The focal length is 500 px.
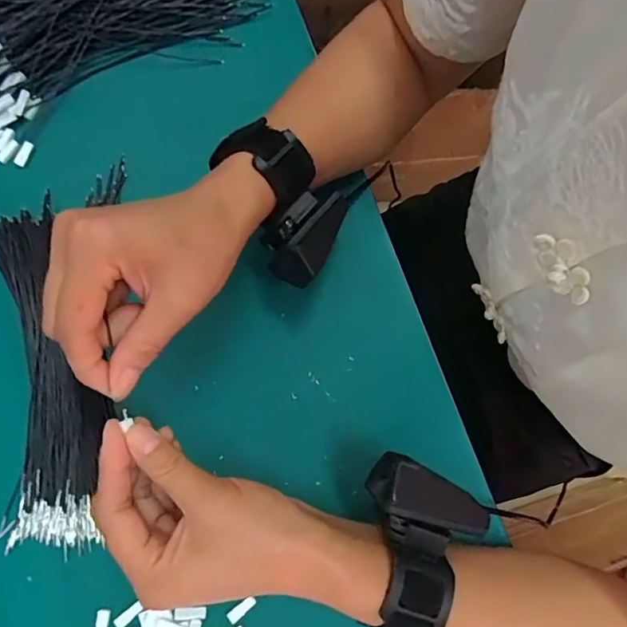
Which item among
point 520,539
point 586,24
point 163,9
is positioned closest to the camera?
point 586,24

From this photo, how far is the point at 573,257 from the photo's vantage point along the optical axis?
0.260 m

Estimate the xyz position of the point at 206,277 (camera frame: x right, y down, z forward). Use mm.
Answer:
(-55, -18, 259)

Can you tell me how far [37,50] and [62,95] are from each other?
0.033 meters

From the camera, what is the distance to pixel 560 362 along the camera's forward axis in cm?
29.6

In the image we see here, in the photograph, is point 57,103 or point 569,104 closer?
point 569,104

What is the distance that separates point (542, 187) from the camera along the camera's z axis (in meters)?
0.271

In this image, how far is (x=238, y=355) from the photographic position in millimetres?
358

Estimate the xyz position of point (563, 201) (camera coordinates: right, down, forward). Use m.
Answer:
(0.126, -0.056, 0.255)

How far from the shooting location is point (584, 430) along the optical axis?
1.008 feet

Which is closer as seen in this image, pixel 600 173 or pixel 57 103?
pixel 600 173

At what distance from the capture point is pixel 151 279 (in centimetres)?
24.1

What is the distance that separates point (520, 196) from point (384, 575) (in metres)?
0.219

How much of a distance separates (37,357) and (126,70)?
0.245m

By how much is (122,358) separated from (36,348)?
0.434ft

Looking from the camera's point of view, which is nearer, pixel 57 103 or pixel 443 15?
pixel 443 15

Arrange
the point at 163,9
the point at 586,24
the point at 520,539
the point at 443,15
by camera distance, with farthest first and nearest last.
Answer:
the point at 520,539
the point at 163,9
the point at 443,15
the point at 586,24

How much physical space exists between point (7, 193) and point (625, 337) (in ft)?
1.414

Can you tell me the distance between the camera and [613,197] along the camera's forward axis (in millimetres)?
234

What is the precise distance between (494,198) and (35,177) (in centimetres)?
34.3

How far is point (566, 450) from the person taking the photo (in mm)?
494

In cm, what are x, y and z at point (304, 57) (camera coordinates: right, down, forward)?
(-0.8, -22.0, 44.8)

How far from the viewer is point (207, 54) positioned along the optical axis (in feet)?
1.387
